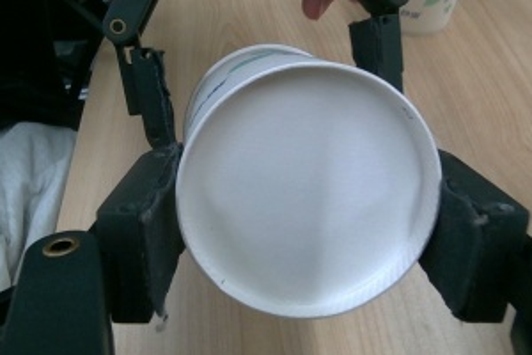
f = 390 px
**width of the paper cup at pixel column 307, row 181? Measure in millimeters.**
The paper cup at pixel column 307, row 181: about 54mm.

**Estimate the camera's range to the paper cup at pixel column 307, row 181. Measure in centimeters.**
The paper cup at pixel column 307, row 181 sits about 8.1cm away.

